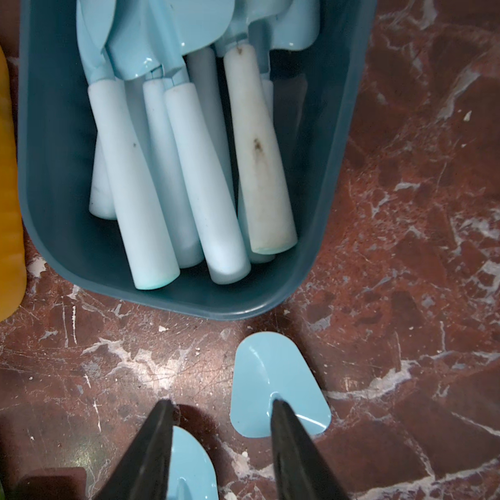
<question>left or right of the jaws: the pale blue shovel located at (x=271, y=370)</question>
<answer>Right</answer>
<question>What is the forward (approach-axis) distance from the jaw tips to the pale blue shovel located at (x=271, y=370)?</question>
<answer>8.5 centimetres</answer>
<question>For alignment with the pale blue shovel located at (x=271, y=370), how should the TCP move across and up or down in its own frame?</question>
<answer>Right 3.6 centimetres, down 7.7 centimetres</answer>
